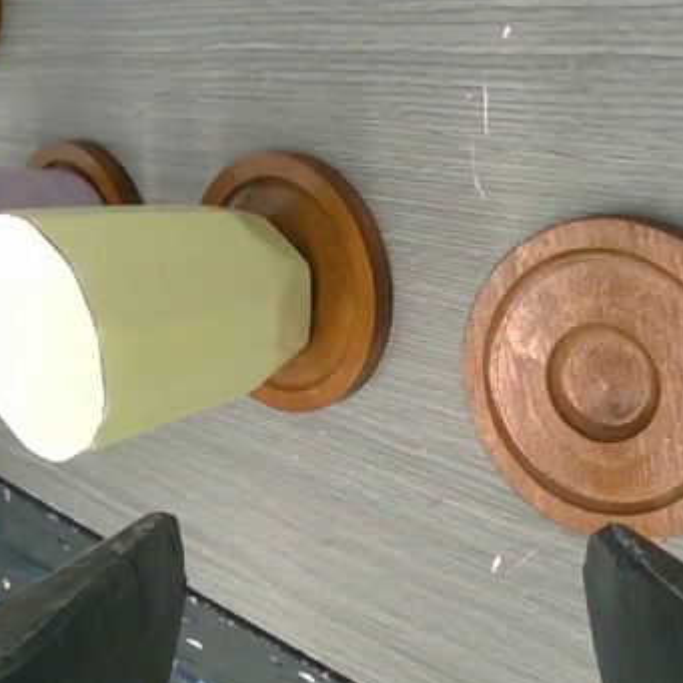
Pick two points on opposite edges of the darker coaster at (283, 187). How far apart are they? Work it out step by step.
Physical size ≈ 10.2 cm
Opposite edges: (275, 152), (338, 398)
Apparent size = sqrt((338 - 275)^2 + (398 - 152)^2) = 254 px
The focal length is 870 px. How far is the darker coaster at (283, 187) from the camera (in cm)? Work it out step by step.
Distance from the camera = focal length * physical size / apparent size = 870 * 10.2 / 254 = 34.9 cm
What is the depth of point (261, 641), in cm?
46.1
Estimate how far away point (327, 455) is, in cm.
39.1
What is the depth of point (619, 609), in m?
0.128
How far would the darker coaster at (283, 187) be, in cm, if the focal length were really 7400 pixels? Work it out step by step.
Distance from the camera = focal length * physical size / apparent size = 7400 * 10.2 / 254 = 297.2 cm
